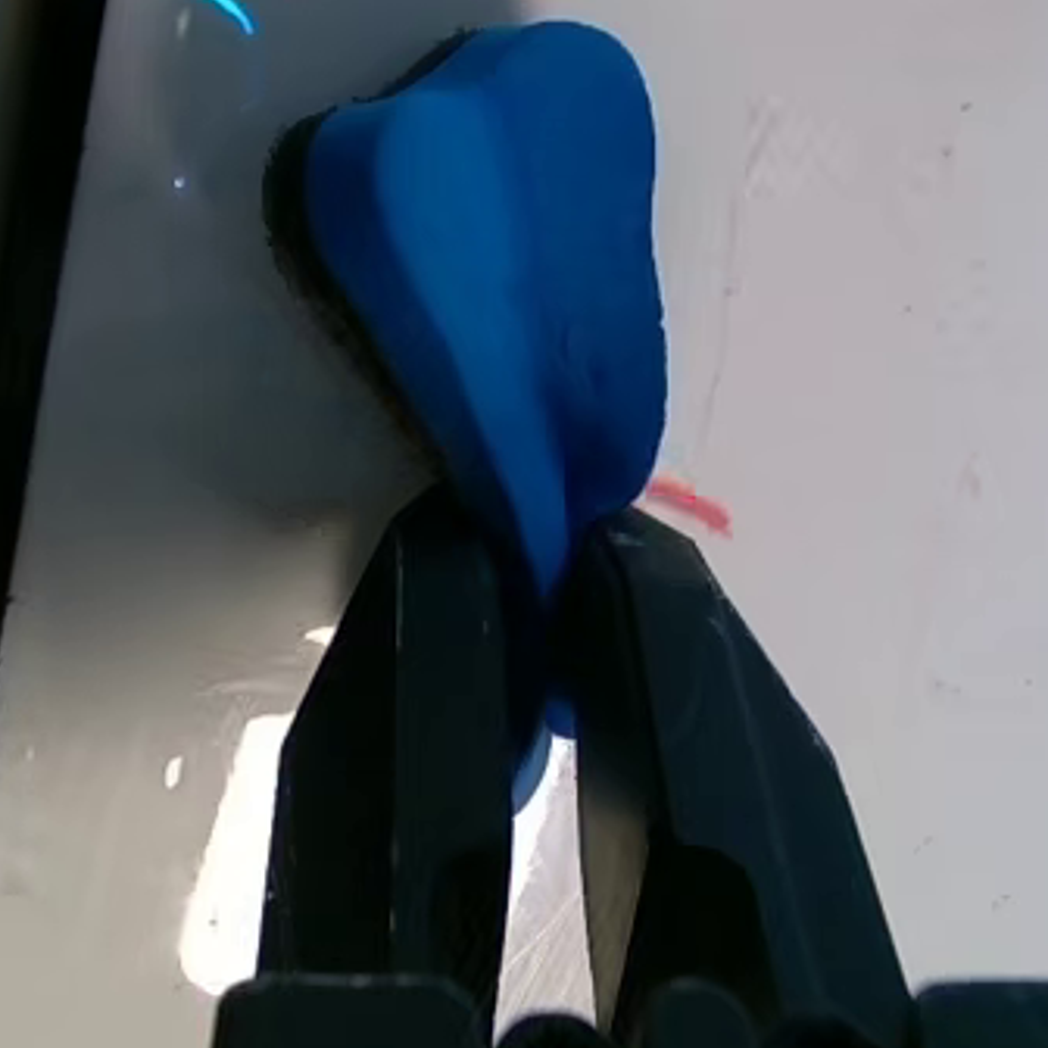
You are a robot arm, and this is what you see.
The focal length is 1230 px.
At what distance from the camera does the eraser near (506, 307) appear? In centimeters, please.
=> Its depth is about 10.7 cm.
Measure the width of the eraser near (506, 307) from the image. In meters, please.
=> 0.041 m, roughly.
